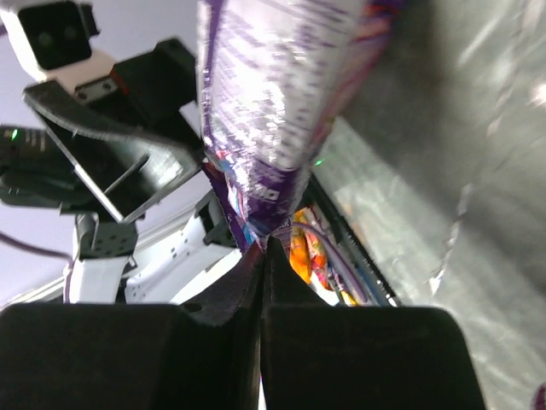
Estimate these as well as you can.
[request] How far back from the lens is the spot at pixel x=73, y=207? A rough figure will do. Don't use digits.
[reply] Thirty-two centimetres.
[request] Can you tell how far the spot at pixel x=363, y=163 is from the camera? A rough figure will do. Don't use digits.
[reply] Nineteen centimetres.
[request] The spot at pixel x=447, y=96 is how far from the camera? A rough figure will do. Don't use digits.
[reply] Nine centimetres.
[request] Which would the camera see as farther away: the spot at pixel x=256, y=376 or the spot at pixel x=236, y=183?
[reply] The spot at pixel x=236, y=183.
